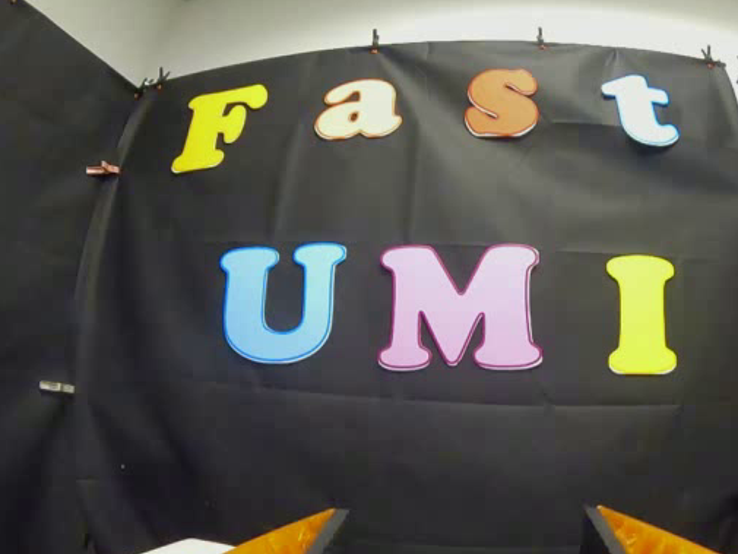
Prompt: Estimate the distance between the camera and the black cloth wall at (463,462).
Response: about 0.906m

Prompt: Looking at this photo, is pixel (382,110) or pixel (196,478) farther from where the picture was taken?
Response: pixel (382,110)

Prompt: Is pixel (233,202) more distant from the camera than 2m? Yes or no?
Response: no

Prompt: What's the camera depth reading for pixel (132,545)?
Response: about 1.039m

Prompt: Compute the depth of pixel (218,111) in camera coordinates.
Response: about 1.469m

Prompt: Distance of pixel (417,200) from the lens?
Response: about 1.164m

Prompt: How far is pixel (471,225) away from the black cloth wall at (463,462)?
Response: about 0.617m

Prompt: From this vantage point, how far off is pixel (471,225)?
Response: about 1.110m

